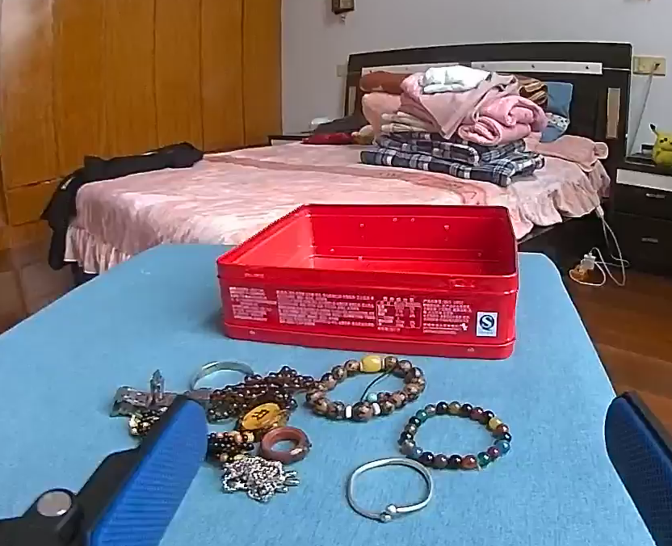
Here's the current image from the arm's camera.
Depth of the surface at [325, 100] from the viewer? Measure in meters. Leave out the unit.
3.64

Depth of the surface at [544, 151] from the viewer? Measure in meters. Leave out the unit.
2.04

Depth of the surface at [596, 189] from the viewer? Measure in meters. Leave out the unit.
1.97

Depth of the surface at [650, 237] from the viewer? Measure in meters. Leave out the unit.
1.79

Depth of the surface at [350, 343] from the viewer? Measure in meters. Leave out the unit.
0.39

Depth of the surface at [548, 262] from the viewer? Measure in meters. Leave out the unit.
0.57

